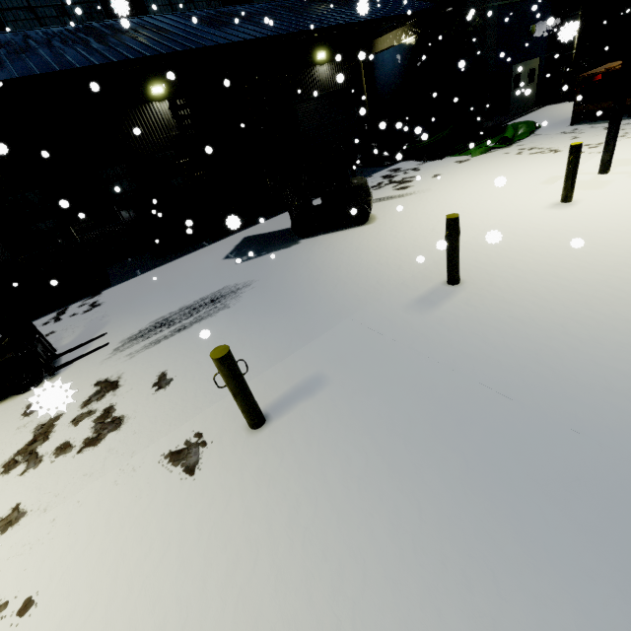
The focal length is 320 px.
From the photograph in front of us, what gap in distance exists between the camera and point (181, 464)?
362 centimetres

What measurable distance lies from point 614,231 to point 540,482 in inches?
206

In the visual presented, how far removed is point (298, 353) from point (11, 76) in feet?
34.3

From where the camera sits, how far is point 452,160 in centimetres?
1355

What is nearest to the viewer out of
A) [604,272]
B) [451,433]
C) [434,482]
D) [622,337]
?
[434,482]

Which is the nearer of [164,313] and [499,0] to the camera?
[164,313]

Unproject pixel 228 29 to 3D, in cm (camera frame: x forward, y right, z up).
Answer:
(1159, -321, 1052)

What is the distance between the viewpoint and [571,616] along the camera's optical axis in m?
1.96

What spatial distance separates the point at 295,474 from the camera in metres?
3.19

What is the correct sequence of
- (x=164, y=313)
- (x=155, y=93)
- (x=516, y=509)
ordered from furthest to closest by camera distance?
(x=155, y=93) > (x=164, y=313) > (x=516, y=509)

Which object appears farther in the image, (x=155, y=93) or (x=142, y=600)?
(x=155, y=93)

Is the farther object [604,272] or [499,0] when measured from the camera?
[499,0]

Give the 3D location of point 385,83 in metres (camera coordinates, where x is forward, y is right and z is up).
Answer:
(19.88, 4.44, 14.63)

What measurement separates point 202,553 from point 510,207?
9.08 m

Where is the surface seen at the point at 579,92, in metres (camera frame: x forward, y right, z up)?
(12.74, 10.65, 9.02)

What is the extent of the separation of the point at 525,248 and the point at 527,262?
54 centimetres

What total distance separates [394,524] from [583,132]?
1600 cm

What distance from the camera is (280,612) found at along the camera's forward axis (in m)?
2.31

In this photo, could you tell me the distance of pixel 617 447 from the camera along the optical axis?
2678 millimetres

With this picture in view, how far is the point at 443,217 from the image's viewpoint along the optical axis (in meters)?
8.37

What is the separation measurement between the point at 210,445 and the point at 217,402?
2.23ft

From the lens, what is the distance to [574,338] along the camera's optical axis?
3742 mm

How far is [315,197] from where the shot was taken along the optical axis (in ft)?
45.9
